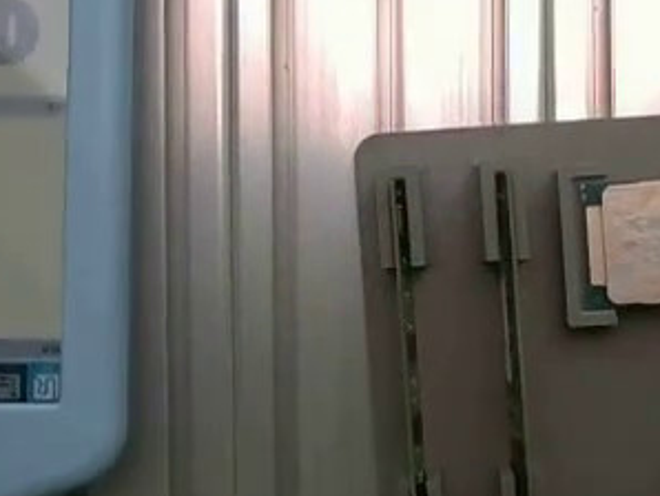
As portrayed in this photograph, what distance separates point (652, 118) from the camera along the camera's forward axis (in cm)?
30.9

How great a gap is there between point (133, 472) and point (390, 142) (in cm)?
15.6

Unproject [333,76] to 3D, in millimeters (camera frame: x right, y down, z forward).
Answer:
(2, -64, 331)

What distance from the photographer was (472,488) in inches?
12.40

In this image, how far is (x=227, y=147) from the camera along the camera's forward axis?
33.7 centimetres

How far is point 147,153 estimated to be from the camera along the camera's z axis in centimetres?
34.0

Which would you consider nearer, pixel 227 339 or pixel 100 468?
pixel 100 468

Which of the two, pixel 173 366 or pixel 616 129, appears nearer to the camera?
pixel 616 129

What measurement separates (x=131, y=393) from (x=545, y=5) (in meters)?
0.213

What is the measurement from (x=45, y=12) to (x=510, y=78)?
164 millimetres

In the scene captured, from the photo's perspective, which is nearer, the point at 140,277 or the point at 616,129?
the point at 616,129

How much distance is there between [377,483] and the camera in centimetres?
32.4

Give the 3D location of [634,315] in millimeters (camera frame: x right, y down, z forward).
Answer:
(111, 25, 307)

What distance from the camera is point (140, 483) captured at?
1.110 ft

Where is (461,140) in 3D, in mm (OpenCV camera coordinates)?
(49, -40, 319)

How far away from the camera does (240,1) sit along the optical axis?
1.103 ft

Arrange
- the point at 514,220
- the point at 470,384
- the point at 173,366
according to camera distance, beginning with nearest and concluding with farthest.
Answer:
the point at 514,220 → the point at 470,384 → the point at 173,366

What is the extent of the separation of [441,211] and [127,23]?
0.414ft

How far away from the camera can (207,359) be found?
1.102 ft

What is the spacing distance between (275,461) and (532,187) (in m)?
0.140

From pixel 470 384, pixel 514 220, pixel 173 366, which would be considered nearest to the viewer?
pixel 514 220

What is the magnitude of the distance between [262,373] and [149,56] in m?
0.126

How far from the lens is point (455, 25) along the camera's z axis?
32.6cm
